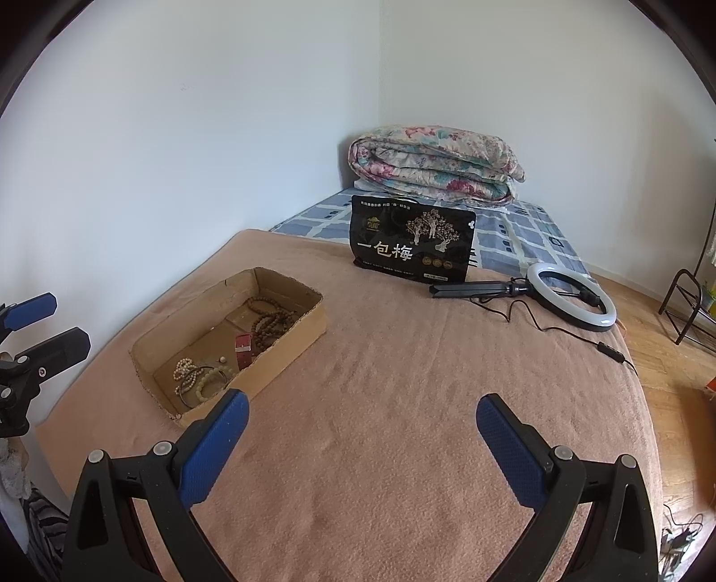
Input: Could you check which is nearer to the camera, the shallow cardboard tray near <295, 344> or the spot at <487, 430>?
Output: Looks like the spot at <487, 430>.
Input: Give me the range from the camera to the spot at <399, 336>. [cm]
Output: About 40.9 cm from the camera.
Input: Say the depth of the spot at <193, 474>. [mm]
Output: Maybe 61 mm.
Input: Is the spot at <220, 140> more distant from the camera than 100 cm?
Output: no
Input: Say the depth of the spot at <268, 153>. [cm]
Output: That's 68.9 cm.
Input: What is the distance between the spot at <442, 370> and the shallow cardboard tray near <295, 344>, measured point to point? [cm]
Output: roughly 19.9 cm
